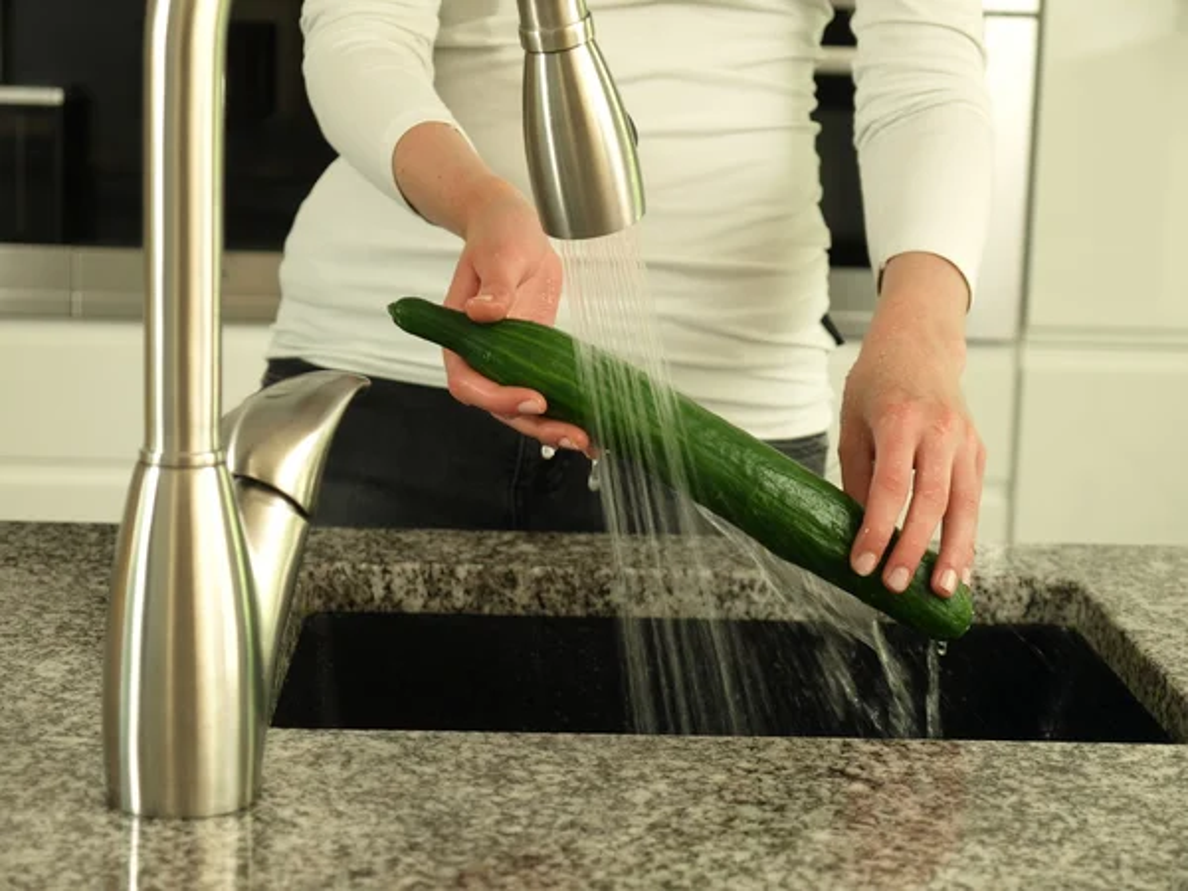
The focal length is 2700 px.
Estimate depth: the black pants.
Options: 1.7 metres | 0.8 metres
=> 1.7 metres
Checking: how far is the faucet base from my camera right now?
Options: 0.7 metres | 1.1 metres
=> 1.1 metres
Tell me the distance from the viewpoint to the sink basin.
Options: 2.3 metres | 1.5 metres
=> 1.5 metres
What's the camera's distance to the point at (895, 54)?
Options: 0.7 metres | 2.7 metres | 1.1 metres | 1.7 metres
=> 1.7 metres
Tell me how far into the scene the point at (701, 56) sits, measured from the camera.
Options: 0.5 metres | 1.7 metres | 3.3 metres | 0.9 metres
=> 1.7 metres
depth of the cucumber at (705, 452)
Options: 2.9 metres | 1.3 metres
=> 1.3 metres
